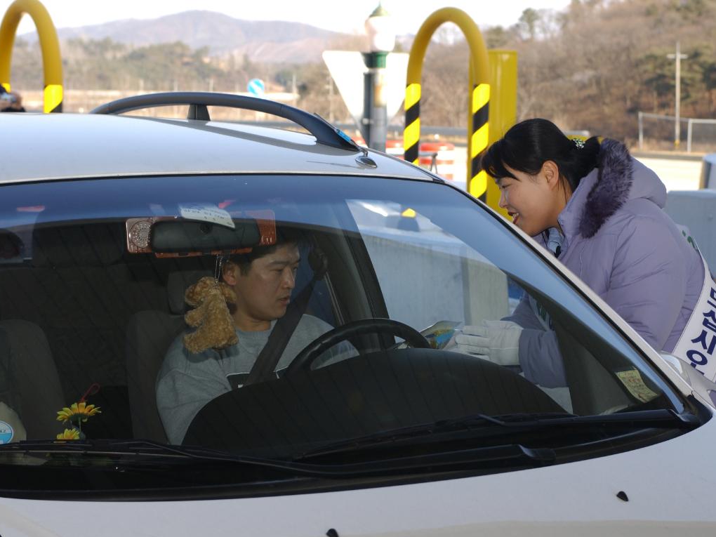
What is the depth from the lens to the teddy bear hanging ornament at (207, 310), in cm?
287.7
